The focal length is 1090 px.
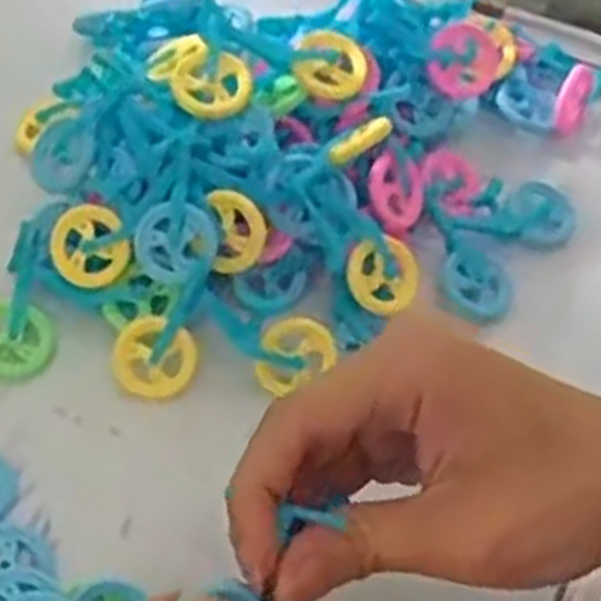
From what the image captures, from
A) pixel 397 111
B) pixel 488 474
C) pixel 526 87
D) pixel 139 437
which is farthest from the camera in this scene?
pixel 526 87

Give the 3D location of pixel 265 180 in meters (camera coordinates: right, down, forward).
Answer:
(-0.013, -0.043, 0.398)

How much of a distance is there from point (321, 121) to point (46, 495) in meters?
0.183

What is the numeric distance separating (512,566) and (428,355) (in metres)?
0.059

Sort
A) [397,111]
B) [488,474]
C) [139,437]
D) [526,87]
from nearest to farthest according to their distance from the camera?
[488,474], [139,437], [397,111], [526,87]

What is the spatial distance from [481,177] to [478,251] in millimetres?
42

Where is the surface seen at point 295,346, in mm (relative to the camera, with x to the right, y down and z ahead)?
(-2, 17, 395)

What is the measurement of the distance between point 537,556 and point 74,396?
181 mm

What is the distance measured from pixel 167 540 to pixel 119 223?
0.386ft

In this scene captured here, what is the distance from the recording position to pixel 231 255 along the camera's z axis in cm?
39.8

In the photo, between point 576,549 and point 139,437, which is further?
point 139,437

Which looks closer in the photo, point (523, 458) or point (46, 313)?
point (523, 458)

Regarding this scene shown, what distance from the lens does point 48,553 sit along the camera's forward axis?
1.137 feet

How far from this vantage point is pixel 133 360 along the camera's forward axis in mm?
390

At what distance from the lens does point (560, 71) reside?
1.690ft

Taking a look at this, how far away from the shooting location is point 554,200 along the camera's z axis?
0.464 metres

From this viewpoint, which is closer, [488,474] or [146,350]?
[488,474]

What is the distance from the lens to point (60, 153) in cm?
40.5

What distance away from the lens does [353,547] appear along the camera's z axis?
281 mm

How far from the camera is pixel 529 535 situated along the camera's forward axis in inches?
11.15

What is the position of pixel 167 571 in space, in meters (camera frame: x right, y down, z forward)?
(-0.042, 0.087, 0.343)

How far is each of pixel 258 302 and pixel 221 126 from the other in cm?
6.8

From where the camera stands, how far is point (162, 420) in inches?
15.24
